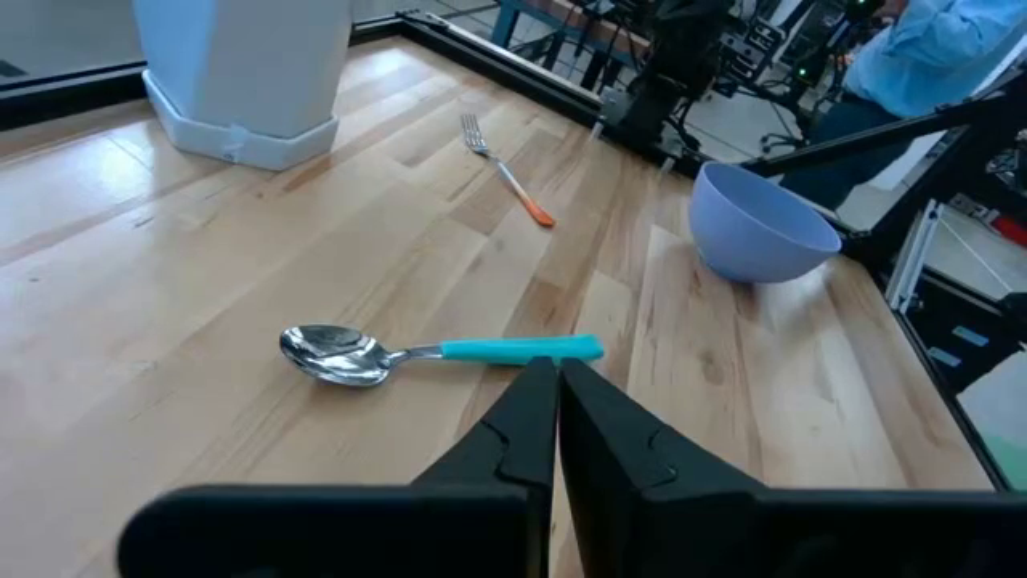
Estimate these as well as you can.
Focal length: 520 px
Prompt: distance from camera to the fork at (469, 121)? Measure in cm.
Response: 57.9 cm

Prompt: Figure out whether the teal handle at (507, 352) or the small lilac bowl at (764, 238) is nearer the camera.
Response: the teal handle

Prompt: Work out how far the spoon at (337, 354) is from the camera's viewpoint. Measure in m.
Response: 0.259 m

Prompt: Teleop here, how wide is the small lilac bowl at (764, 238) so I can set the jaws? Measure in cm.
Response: 12.3 cm

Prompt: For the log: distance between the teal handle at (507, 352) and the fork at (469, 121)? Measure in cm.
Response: 35.7 cm

